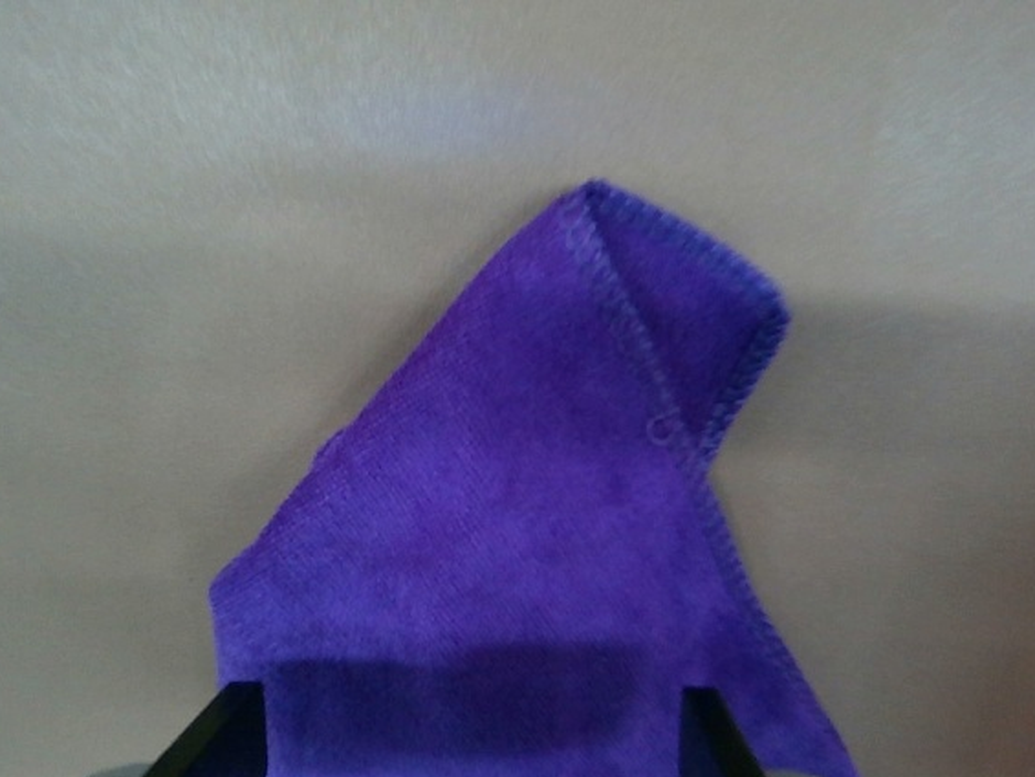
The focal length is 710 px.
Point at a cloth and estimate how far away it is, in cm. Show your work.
Pixel: (543, 569)
Opposite edges: (211, 601), (722, 514)
Apparent size = sqrt((722 - 211)^2 + (601 - 514)^2) = 518 px
Real size ≈ 11.6 cm
Depth = focal length * real size / apparent size = 710 * 11.6 / 518 = 15.9 cm
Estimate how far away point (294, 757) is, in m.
0.163
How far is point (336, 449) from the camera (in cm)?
14.9
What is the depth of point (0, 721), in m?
0.183
